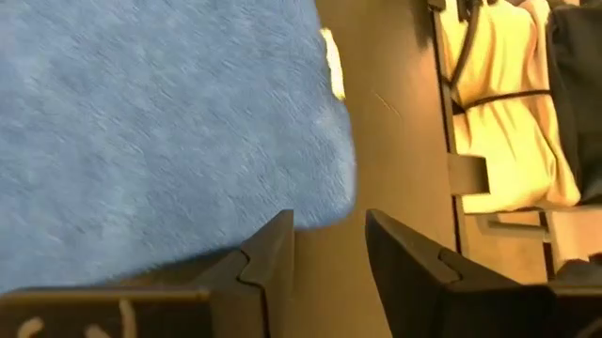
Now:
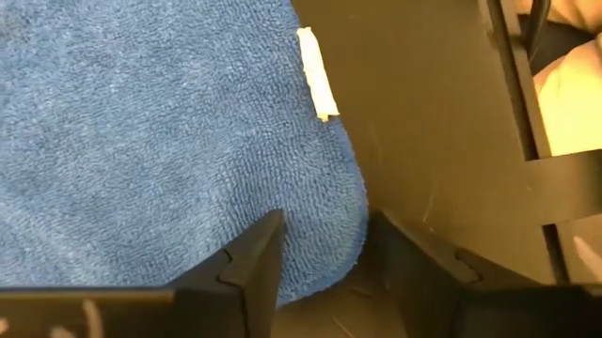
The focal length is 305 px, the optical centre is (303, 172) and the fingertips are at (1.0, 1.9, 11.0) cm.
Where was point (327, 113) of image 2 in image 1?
[336, 93]
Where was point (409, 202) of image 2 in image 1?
[378, 166]
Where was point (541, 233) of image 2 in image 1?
[449, 199]
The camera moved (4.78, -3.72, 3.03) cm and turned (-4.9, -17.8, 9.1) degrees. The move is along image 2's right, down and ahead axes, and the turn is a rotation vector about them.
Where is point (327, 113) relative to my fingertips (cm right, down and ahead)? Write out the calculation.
In image 1: (336, 93)
Lens distortion: small
Corrected for the turn = (336, 93) rotated by (4.9, 17.8, -9.1) degrees = (423, 44)
Disparity in x = 423 - 327 = 96 px
Pixels from centre = 423 - 303 = 120 px
Depth = (focal length · move right - pixels from centre · move ahead) / disparity = (305 · 4.78 - 120 · 3.03) / 96 = (1457.9 - 363.6) / 96 = 1094.3 / 96 = 11.4 cm
Right of the camera = (x - centre x) · depth / focal length = (327 - 303) · 11.4 / 305 = 0.9 cm
Down from the camera = (y - centre y) · depth / focal length = (113 - 172) · 11.4 / 305 = -2.2 cm
From the fingertips = (right, down, depth) - fingertips = (0.9, -2.2, 11.4) - (1.0, 1.9, 11.0) = (-0.1, -4.1, 0.4) cm
If I closed now, would that point be between the fingertips? no
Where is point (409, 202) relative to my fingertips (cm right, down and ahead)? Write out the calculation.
In image 1: (378, 166)
Lens distortion: small
Corrected for the turn = (378, 166) rotated by (4.9, 17.8, -9.1) degrees = (487, 115)
Disparity in y = 115 - 202 = -87 px
Pixels from centre = 115 - 172 = -57 px
Depth = (focal length · move down - pixels from centre · move ahead) / disparity = (305 · (-3.72) - (-57) · 3.03) / (-87) = (-1134.6 - (-172.71)) / (-87) = -961.89 / (-87) = 11.1 cm
Right of the camera = (x - centre x) · depth / focal length = (409 - 303) · 11.1 / 305 = 3.9 cm
Down from the camera = (y - centre y) · depth / focal length = (202 - 172) · 11.1 / 305 = 1.1 cm
From the fingertips = (right, down, depth) - fingertips = (3.9, 1.1, 11.1) - (1.0, 1.9, 11.0) = (2.9, -0.8, 0.1) cm
If I closed now, would that point be between the fingertips? maybe
